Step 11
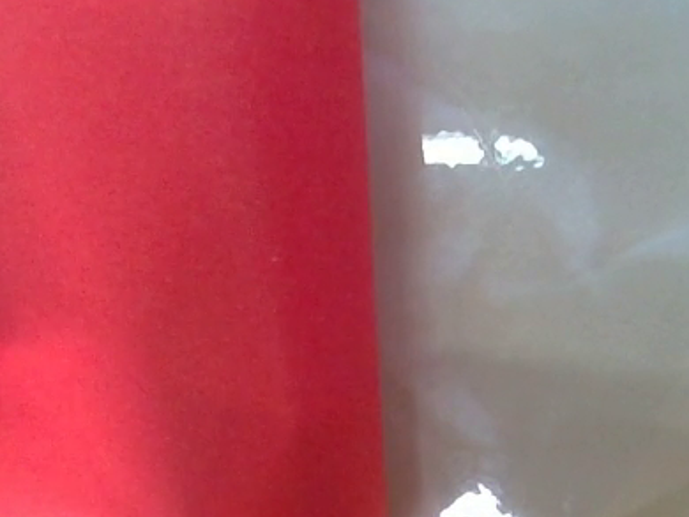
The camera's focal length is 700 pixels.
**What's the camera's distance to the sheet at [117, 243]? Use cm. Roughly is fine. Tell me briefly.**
About 8 cm from the camera.

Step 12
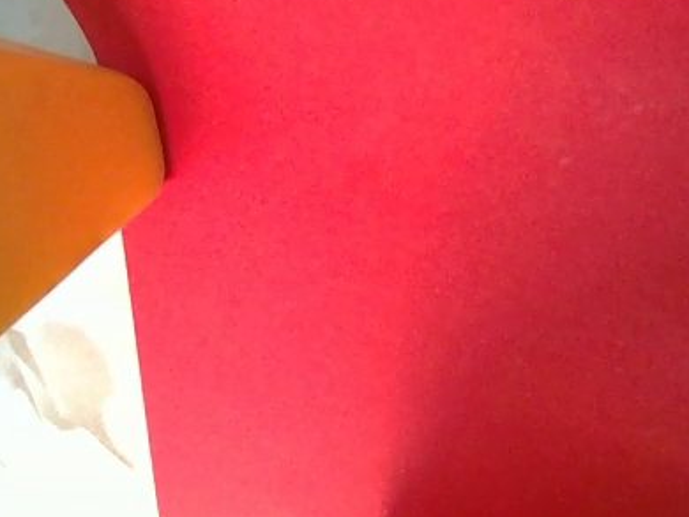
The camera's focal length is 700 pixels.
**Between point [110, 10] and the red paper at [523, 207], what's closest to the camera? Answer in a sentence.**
The nearer one is the red paper at [523, 207].

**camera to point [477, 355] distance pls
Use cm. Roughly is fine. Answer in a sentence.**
That's 7 cm.

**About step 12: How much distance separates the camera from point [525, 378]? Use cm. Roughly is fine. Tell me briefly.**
Looks like 7 cm.

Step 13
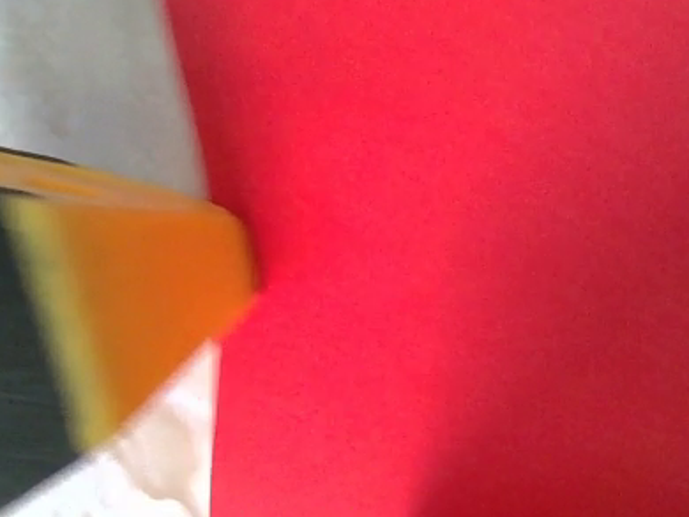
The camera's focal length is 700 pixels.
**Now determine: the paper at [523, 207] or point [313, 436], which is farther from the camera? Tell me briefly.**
Farther: point [313, 436]

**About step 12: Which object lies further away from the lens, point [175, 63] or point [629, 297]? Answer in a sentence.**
Point [175, 63] is the farther one.

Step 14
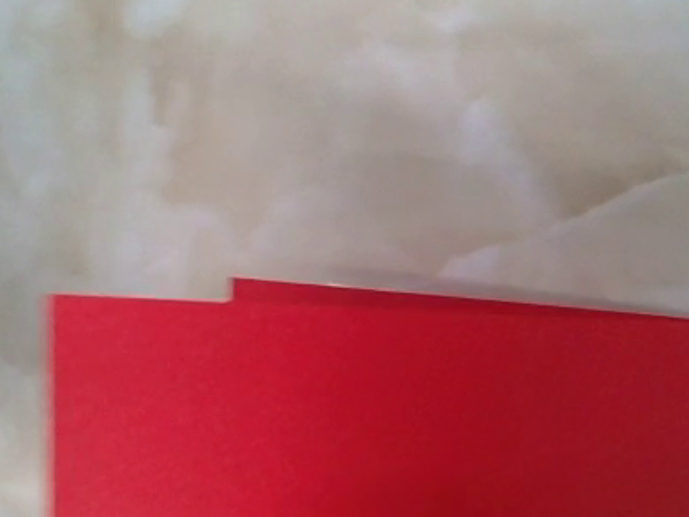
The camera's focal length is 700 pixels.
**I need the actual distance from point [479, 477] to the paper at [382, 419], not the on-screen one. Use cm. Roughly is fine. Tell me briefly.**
About 2 cm, straight-line.

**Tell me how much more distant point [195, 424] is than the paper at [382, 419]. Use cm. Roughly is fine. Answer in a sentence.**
I'd say 2 cm.

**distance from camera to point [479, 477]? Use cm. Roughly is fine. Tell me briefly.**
12 cm or so.

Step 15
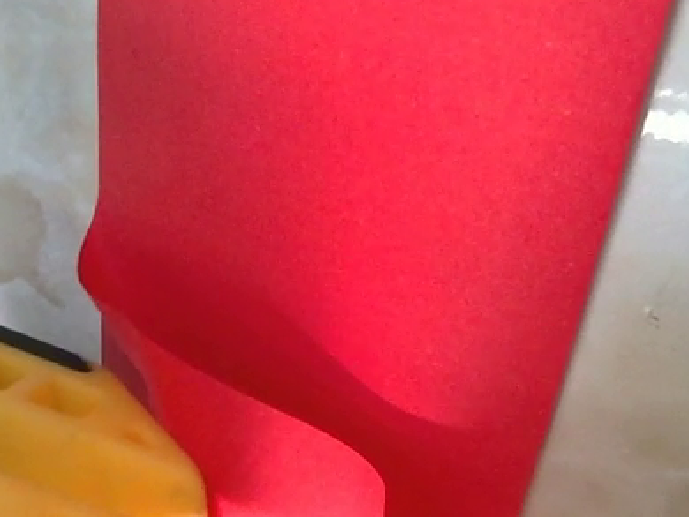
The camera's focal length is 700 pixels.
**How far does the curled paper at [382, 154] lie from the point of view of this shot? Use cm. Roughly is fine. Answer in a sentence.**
The curled paper at [382, 154] sits about 9 cm away.

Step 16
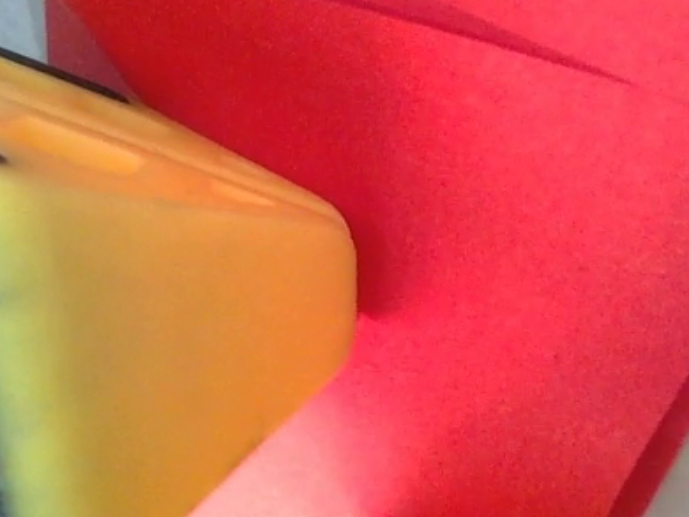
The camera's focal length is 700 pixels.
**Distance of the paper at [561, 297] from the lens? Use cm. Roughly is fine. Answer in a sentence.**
It's about 7 cm away.

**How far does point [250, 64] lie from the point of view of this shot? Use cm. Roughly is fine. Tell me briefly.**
Roughly 8 cm.

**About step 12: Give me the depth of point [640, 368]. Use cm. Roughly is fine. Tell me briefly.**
About 6 cm from the camera.

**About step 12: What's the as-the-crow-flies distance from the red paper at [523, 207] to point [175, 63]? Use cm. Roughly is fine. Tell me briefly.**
Roughly 5 cm.

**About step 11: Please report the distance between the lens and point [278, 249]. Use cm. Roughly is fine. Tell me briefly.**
7 cm from the camera.

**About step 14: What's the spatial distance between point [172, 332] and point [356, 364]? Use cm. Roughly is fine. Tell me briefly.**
Around 5 cm, point to point.

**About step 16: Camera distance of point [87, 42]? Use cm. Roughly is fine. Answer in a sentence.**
Point [87, 42] sits about 10 cm away.

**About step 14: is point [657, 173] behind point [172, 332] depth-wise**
no

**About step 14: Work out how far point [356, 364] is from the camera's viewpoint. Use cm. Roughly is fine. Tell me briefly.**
Around 13 cm.

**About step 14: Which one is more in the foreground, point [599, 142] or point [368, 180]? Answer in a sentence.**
I'd say point [599, 142].

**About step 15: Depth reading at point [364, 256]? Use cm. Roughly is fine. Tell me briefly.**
10 cm.

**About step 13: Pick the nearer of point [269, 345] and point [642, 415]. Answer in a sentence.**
The nearer one is point [642, 415].

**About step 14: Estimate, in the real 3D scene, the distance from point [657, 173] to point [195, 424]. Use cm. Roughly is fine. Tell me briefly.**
roughly 10 cm

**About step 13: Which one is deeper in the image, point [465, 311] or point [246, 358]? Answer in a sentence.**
Point [246, 358] lies farther out.

